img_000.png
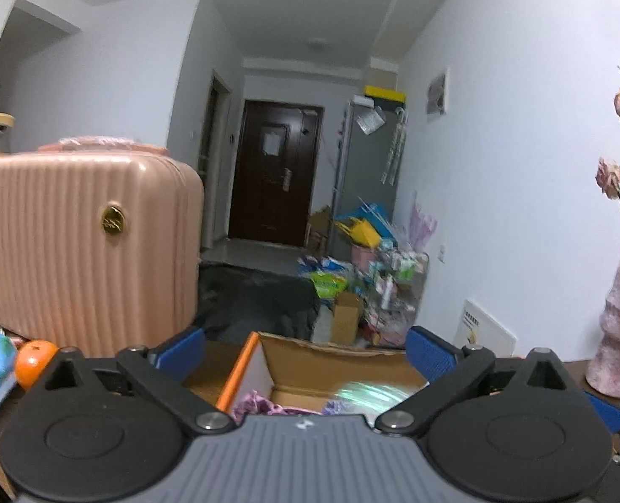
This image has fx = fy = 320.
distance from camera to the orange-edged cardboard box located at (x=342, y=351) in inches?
12.3

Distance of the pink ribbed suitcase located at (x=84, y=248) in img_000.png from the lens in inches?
9.4

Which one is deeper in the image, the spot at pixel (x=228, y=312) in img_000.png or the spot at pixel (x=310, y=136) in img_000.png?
spot at pixel (x=310, y=136) in img_000.png

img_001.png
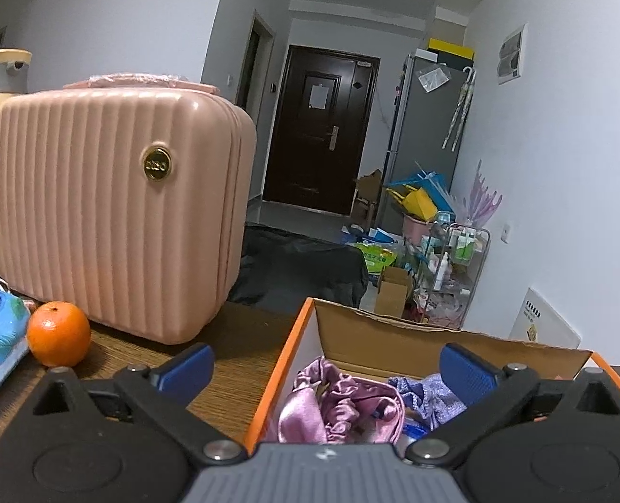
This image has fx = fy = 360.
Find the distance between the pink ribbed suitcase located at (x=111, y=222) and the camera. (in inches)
10.7

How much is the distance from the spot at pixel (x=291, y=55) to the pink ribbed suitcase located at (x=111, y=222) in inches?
178.9

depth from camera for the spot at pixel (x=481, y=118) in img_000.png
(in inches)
50.7

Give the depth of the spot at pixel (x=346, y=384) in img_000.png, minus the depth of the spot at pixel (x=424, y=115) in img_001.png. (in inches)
-87.3

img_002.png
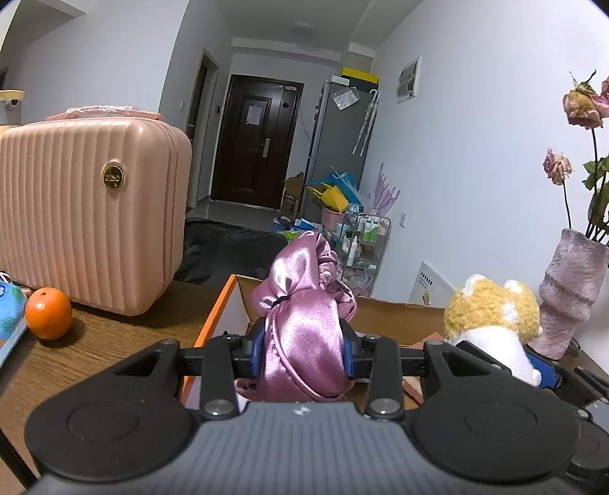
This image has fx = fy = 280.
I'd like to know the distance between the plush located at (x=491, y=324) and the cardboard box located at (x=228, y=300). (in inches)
9.4

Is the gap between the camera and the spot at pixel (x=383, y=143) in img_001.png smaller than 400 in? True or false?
true

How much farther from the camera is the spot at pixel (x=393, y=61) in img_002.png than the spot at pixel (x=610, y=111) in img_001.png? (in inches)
52.5

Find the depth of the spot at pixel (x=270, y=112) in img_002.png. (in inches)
159.3

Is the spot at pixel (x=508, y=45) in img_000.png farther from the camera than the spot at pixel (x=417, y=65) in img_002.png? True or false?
false

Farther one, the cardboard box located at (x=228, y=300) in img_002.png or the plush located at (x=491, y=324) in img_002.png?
cardboard box

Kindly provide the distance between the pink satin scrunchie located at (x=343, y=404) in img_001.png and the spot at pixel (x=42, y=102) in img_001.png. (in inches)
14.0

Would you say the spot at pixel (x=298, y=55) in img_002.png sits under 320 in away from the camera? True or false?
true

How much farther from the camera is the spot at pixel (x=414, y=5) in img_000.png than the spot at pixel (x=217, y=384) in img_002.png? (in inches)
68.8

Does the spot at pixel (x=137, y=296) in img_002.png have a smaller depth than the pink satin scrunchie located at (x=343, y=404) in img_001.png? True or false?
false

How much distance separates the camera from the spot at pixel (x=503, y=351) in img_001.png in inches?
12.0

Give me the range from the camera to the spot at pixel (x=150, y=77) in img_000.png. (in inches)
82.0

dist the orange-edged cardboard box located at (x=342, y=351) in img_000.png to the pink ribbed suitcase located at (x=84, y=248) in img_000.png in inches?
10.8

